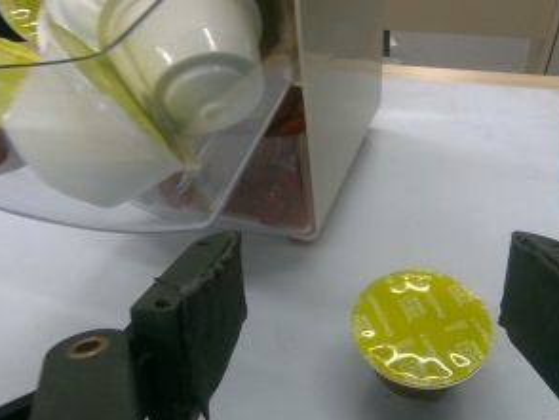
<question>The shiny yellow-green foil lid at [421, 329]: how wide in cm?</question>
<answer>roughly 5.2 centimetres</answer>
